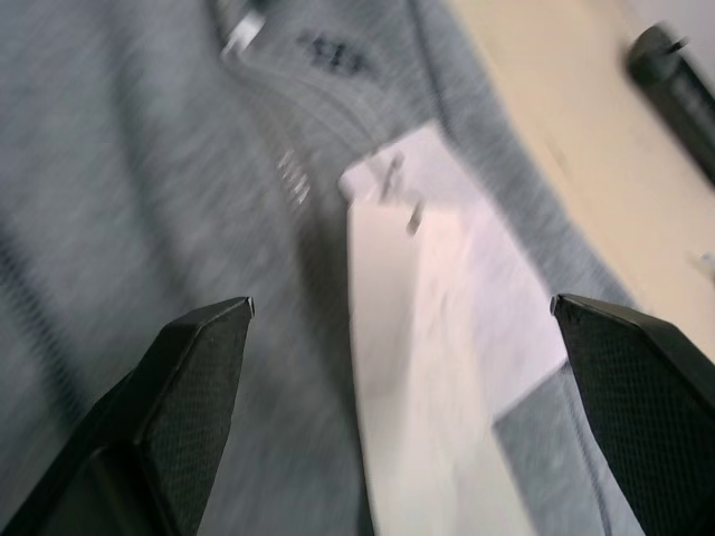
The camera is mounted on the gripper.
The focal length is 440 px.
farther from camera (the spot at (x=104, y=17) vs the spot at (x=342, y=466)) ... The spot at (x=104, y=17).
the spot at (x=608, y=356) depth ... 0.08 m.
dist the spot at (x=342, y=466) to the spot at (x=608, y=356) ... 0.08 m.
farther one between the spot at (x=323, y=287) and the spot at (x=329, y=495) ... The spot at (x=323, y=287).
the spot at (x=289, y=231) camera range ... 0.14 m.
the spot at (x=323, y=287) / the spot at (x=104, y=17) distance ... 0.12 m.
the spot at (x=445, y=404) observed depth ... 0.14 m.
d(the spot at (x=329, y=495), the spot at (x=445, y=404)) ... 0.05 m.
